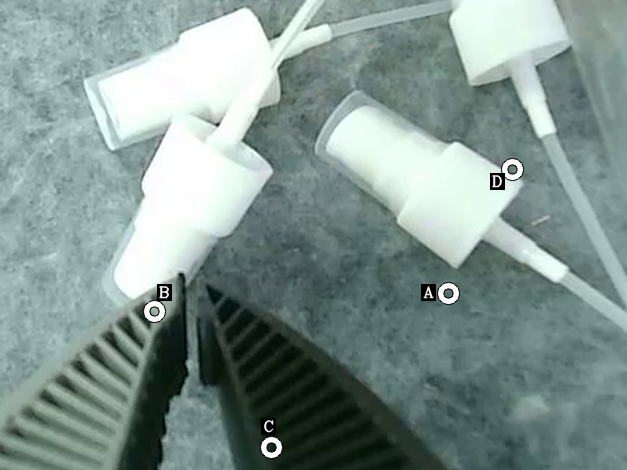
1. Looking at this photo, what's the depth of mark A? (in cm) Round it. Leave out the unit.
15
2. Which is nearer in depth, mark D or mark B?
mark B
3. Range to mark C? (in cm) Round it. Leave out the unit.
9
